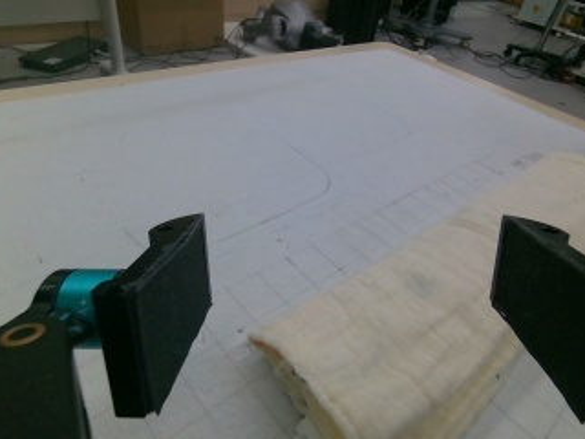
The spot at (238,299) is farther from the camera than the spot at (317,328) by 31 mm.
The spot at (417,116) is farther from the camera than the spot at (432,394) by 250 mm.
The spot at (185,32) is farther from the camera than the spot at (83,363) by 2137 mm.
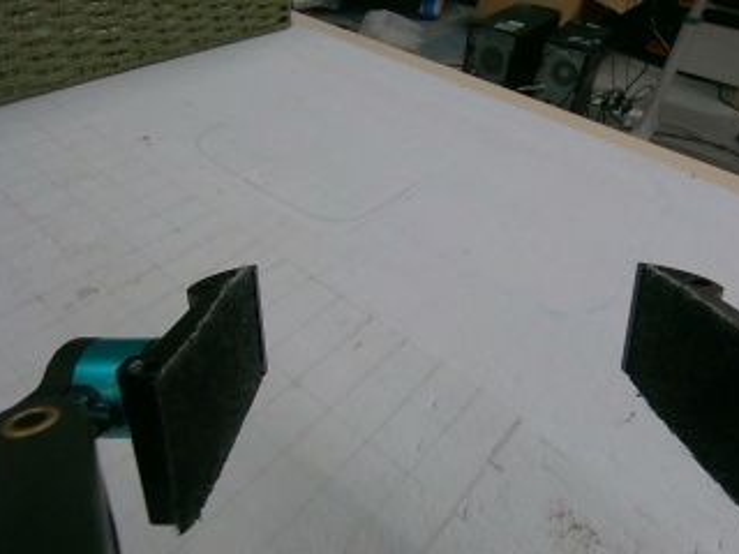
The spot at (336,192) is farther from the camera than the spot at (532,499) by 131 mm.
